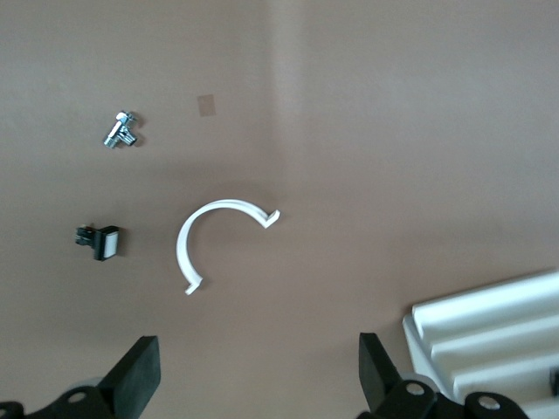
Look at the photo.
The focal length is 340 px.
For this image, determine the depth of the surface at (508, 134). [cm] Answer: 49.4 cm from the camera.
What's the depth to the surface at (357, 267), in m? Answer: Its depth is about 0.554 m.
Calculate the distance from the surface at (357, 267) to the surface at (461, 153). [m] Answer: Straight line: 0.236 m.
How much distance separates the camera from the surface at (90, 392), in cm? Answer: That's 10.6 cm.
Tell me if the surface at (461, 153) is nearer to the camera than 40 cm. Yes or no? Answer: no
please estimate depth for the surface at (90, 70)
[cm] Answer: Roughly 48.4 cm.
